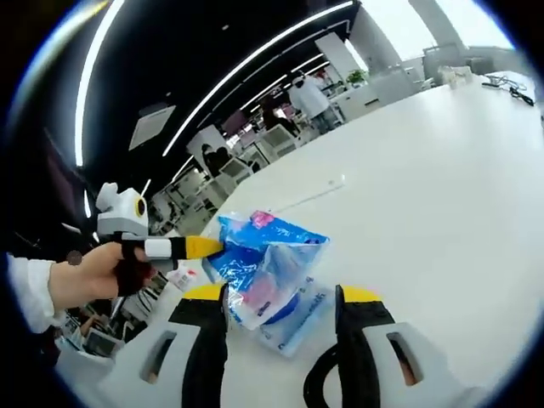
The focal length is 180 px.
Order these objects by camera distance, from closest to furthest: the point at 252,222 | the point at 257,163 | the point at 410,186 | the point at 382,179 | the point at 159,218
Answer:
1. the point at 252,222
2. the point at 410,186
3. the point at 382,179
4. the point at 257,163
5. the point at 159,218

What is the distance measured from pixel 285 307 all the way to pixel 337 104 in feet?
9.795

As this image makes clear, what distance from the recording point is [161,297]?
0.542m

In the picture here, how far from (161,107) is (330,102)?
9.354ft

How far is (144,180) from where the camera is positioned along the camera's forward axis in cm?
452.3

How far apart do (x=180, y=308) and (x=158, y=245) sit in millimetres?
125

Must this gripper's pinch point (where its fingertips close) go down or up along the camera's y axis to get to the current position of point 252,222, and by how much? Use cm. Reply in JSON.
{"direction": "up", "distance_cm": 3.6}

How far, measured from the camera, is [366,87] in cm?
215.6

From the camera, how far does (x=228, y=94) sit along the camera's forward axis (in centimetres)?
439.7

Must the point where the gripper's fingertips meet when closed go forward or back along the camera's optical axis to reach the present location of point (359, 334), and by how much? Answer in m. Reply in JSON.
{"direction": "back", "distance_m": 0.076}

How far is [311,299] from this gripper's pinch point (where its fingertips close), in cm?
11.0

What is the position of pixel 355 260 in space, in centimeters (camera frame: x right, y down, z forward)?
(10.6, 7.6, 22.8)

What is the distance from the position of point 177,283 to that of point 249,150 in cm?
350.4

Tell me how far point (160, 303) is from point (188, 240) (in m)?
0.594

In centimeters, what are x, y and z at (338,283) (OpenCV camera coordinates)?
(7.8, 10.3, 21.6)

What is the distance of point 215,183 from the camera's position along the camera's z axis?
12.912 feet

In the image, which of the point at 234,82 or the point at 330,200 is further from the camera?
the point at 234,82

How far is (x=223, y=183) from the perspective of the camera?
3.450 m

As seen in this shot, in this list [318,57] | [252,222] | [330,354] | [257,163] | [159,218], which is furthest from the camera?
[159,218]

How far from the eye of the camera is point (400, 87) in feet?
3.810

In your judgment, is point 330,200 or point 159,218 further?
point 159,218

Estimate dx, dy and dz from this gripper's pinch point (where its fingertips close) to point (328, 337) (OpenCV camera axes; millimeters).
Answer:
(44, 95, 34)

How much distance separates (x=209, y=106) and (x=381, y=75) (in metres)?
4.713

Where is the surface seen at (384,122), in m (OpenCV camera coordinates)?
(0.390, -0.314, 0.536)

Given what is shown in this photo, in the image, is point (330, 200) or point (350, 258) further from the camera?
point (330, 200)

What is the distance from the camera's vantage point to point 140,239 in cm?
15.6

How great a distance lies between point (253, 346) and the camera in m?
0.200
